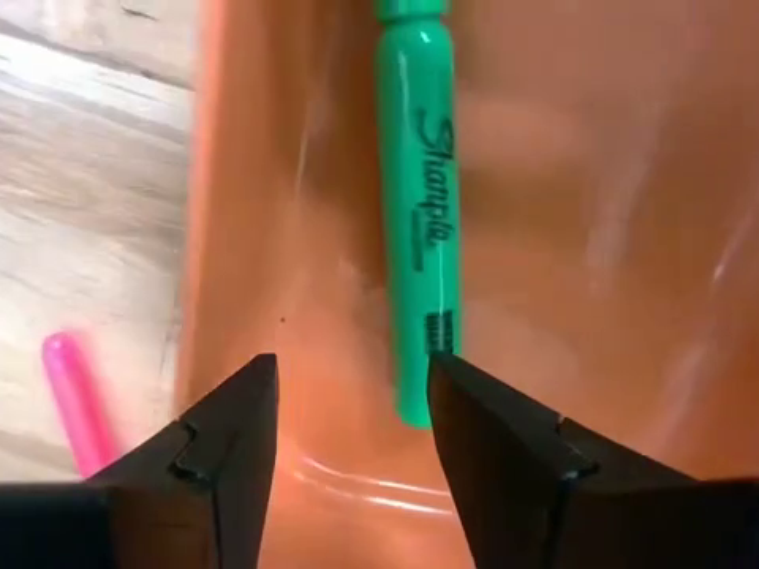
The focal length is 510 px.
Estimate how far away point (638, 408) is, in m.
0.14
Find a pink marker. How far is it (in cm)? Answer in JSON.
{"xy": [70, 376], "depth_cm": 16.0}
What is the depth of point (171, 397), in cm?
16.0
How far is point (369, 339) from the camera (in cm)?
14.6
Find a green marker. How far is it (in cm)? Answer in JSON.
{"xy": [415, 48], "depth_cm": 11.1}
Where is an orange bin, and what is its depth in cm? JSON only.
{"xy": [633, 100], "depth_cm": 11.7}
